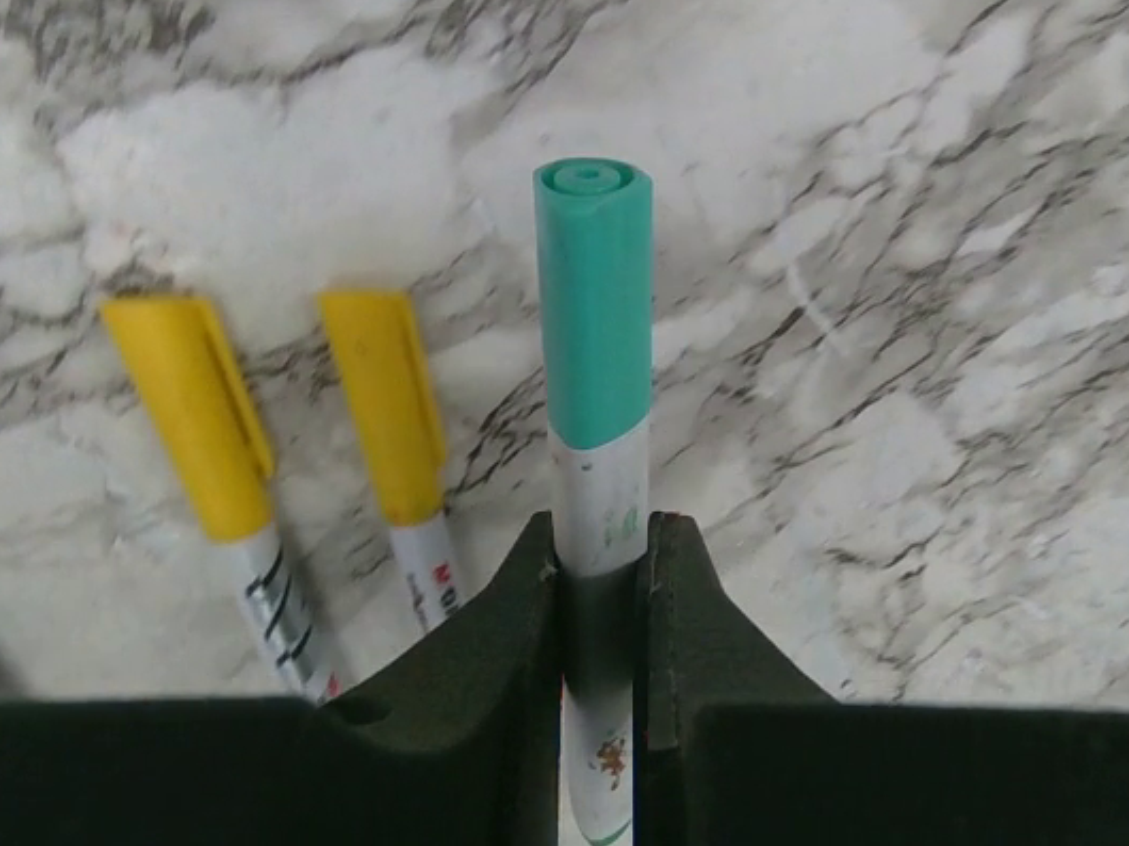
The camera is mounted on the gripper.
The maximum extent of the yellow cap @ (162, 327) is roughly 1.6 inches.
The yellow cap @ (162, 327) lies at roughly 5.4 inches from the camera.
